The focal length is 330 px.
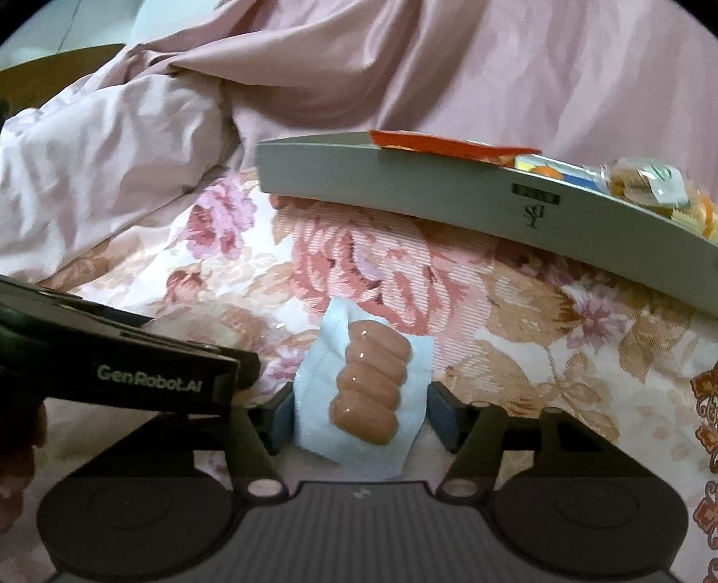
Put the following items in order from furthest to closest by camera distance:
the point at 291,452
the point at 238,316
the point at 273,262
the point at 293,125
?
the point at 293,125 > the point at 273,262 > the point at 238,316 > the point at 291,452

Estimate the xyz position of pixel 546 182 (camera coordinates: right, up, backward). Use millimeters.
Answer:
(84, 59, -127)

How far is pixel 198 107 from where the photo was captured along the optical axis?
1.005ft

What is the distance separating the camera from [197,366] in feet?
0.30

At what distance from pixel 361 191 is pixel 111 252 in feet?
0.90

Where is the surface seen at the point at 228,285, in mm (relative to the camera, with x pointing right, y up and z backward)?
(-104, 20, -240)

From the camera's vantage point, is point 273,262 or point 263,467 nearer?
point 263,467

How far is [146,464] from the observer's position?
0.179 ft

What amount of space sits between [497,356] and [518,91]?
42.9cm

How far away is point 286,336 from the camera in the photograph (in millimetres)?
197

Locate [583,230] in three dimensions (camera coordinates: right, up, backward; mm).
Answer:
(104, 38, -129)

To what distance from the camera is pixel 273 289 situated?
234 millimetres

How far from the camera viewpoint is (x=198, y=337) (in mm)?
170

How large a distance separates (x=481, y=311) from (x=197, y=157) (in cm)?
37.1

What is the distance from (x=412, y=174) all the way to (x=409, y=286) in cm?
7.3

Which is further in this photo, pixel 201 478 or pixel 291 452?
pixel 291 452

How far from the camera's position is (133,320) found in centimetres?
16.6

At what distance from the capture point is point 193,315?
184mm

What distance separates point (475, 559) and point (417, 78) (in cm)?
50.0

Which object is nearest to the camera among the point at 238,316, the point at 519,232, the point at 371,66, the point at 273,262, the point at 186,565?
the point at 186,565

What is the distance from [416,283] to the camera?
20.6cm

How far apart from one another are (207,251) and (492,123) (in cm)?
42.8

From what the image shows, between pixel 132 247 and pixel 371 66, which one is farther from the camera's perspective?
pixel 371 66
